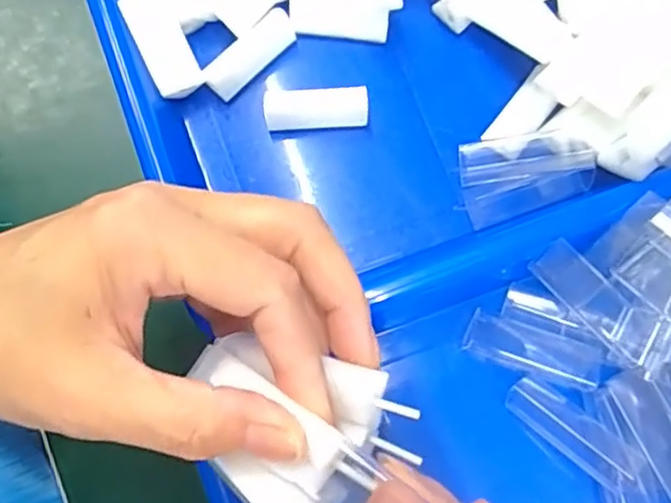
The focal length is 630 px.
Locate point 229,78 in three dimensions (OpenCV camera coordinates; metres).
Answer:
(-0.048, -0.078, 0.285)

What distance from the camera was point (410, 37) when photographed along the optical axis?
0.299 m

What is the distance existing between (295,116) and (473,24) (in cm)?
9.3

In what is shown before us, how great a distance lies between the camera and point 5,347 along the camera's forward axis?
0.545 ft

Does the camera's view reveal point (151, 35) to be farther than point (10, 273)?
Yes

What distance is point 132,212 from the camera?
0.166 meters

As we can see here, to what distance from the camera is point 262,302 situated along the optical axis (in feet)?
0.561

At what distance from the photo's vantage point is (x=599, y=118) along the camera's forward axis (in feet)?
0.876

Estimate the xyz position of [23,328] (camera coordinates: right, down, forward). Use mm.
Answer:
(-81, 20, 166)

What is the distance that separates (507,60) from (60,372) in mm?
227

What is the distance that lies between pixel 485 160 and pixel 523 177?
17mm

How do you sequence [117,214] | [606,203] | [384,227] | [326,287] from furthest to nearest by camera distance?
1. [384,227]
2. [606,203]
3. [326,287]
4. [117,214]

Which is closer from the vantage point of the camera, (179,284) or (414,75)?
(179,284)

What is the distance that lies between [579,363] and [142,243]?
18.8 cm

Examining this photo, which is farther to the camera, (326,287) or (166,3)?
(166,3)

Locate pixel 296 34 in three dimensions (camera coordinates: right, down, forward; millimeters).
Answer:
(-18, -101, 293)

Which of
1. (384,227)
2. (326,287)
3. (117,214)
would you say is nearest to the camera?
(117,214)

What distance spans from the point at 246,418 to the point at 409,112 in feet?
0.568

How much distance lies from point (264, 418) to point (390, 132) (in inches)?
6.26

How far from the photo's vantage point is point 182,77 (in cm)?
27.8

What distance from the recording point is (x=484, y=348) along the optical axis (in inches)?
10.59

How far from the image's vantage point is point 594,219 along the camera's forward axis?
0.253 metres

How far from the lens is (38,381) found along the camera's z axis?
16.7 centimetres
